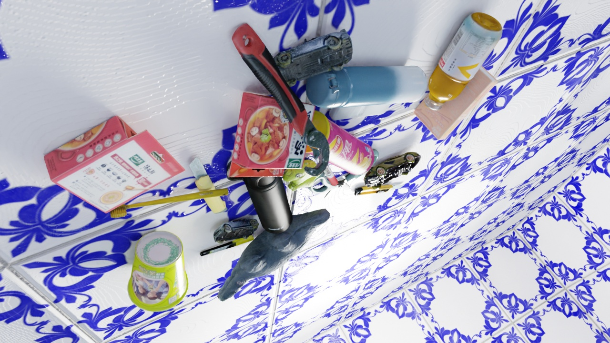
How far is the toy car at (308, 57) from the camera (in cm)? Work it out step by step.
Edge pixels: (278, 69), (352, 44)
True size ≈ 10.7 cm
Size in pixels = √((352 - 278)² + (69 - 44)²) = 78 px
Focal length ≈ 440 px
Distance from the camera = focal length × true size / size in pixels = 440 × 10.7 / 78 = 60.4 cm
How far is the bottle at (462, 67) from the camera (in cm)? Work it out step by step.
Edge pixels: (491, 16), (430, 108)
True size ≈ 20.0 cm
Size in pixels = √((491 - 430)² + (108 - 16)²) = 110 px
Distance from the camera = focal length × true size / size in pixels = 440 × 20.0 / 110 = 80.0 cm
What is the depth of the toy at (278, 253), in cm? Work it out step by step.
Edge pixels: (217, 295), (327, 210)
True size ≈ 31.5 cm
Size in pixels = √((327 - 217)² + (295 - 210)²) = 139 px
Distance from the camera = focal length × true size / size in pixels = 440 × 31.5 / 139 = 99.7 cm
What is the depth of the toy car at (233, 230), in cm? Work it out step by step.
Edge pixels: (213, 234), (259, 225)
True size ≈ 9.6 cm
Size in pixels = √((259 - 213)² + (234 - 225)²) = 47 px
Distance from the camera = focal length × true size / size in pixels = 440 × 9.6 / 47 = 89.9 cm
